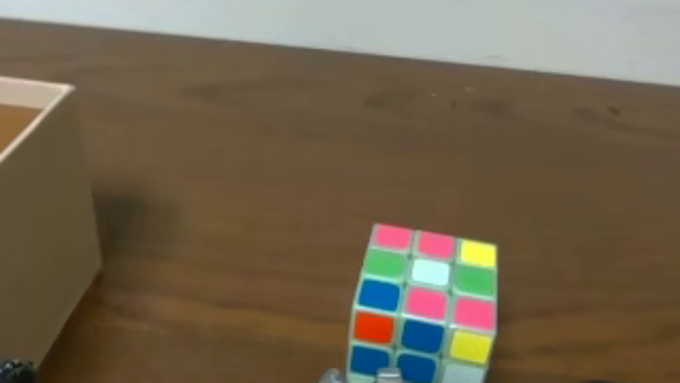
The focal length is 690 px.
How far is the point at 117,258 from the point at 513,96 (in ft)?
1.12

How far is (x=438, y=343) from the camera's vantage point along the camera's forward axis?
0.873 feet

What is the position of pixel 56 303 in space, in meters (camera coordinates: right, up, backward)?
(-0.125, -0.049, -0.307)

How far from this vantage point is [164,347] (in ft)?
1.03

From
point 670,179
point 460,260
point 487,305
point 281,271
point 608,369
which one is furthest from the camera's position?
point 670,179

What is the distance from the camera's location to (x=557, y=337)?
336 mm

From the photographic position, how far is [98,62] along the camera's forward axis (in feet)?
1.81

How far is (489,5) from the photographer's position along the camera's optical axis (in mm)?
569

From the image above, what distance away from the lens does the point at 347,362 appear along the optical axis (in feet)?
0.94

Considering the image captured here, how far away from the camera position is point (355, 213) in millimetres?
409

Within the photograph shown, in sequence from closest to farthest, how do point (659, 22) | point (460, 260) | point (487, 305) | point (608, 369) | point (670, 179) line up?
point (487, 305), point (460, 260), point (608, 369), point (670, 179), point (659, 22)

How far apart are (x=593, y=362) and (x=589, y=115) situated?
0.878 ft

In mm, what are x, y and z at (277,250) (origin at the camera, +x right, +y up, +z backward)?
(-34, -31, -376)

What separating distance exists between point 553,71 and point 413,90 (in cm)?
14.2

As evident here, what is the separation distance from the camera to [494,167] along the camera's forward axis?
465 millimetres

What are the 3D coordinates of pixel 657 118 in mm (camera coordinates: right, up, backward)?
(254, 59, -542)

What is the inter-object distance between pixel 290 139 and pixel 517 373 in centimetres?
23.0

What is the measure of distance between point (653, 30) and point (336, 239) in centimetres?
36.1

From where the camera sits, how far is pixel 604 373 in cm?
31.8

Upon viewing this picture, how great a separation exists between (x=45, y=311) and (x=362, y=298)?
0.14 metres

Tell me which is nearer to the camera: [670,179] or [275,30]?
[670,179]

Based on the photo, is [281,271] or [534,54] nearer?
[281,271]

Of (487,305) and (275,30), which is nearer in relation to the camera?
(487,305)
